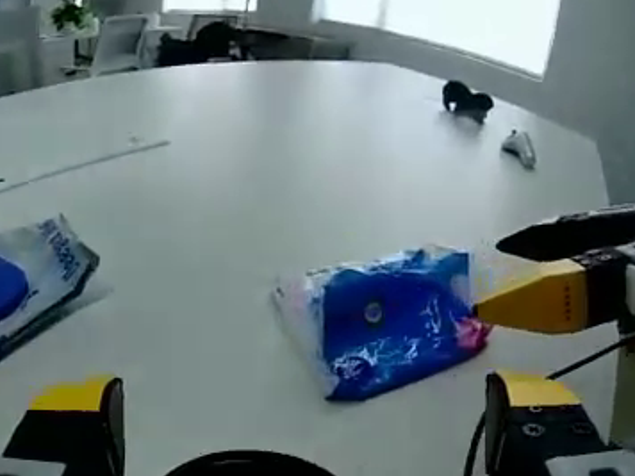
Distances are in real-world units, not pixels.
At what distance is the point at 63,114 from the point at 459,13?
90.64 inches

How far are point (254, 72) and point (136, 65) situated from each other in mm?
1806

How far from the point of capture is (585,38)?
1.512 m

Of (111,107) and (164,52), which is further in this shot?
(164,52)

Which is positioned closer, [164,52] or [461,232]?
[461,232]

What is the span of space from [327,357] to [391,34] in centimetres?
255.0

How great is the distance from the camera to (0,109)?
1.819 ft

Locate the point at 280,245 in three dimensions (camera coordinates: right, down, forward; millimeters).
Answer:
(-31, 6, 318)

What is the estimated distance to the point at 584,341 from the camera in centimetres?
26.0

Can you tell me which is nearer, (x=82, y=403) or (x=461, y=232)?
(x=82, y=403)

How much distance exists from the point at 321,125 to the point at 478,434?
1.771ft

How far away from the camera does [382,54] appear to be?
2356mm

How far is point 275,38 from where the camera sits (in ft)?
7.845

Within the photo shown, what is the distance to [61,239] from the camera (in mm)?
240

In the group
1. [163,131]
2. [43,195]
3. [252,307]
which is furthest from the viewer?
[163,131]

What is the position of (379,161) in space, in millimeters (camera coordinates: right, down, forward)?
(88, -107, 523)

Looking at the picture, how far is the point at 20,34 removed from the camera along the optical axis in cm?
69.5

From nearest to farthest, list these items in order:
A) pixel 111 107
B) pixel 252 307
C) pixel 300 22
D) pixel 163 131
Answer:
pixel 252 307
pixel 163 131
pixel 111 107
pixel 300 22

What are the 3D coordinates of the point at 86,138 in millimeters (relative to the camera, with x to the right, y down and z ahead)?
(-332, -143, 460)

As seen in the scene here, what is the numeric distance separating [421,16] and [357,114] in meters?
1.941

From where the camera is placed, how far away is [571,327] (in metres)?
0.126

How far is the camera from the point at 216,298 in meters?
0.251

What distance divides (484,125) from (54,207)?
3.111ft
